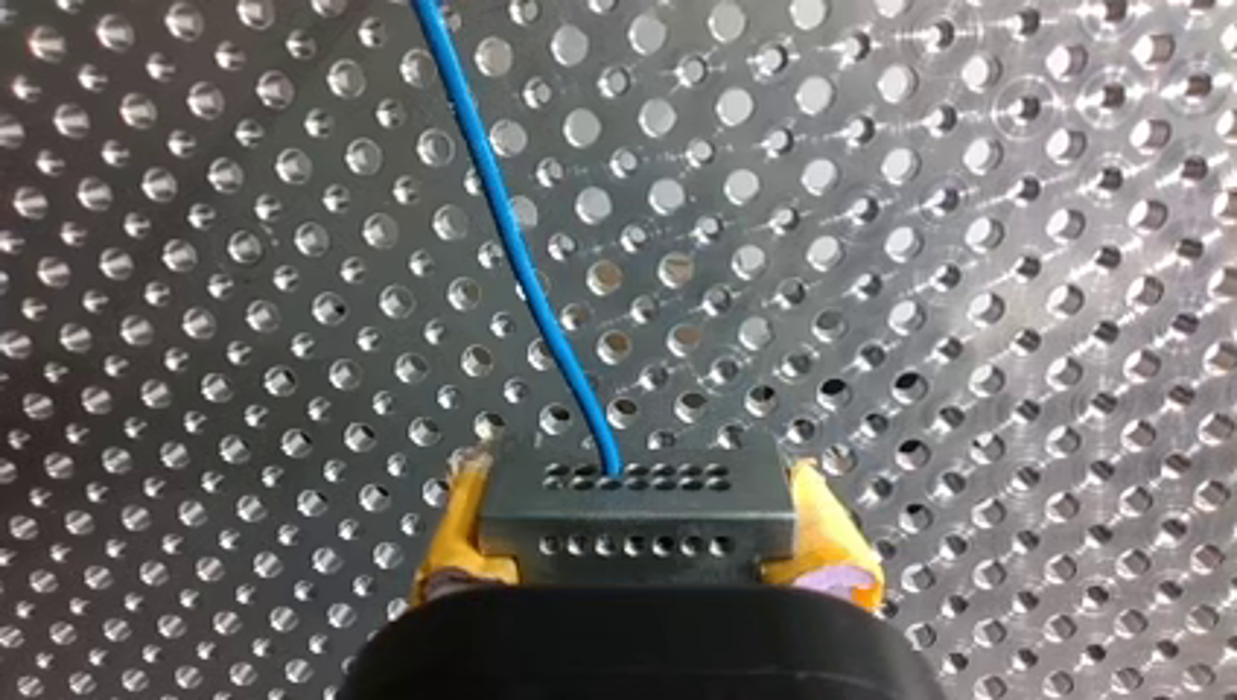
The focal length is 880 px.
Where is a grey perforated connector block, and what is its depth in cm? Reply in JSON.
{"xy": [684, 520], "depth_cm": 11.3}
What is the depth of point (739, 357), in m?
0.246
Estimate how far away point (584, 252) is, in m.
0.240
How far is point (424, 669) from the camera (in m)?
0.077
